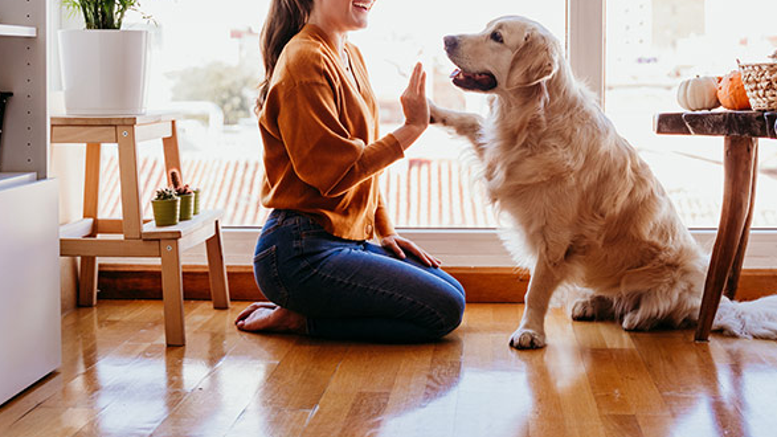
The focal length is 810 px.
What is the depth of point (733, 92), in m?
2.281
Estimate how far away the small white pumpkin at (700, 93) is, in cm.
237.5
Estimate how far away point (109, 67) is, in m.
2.309
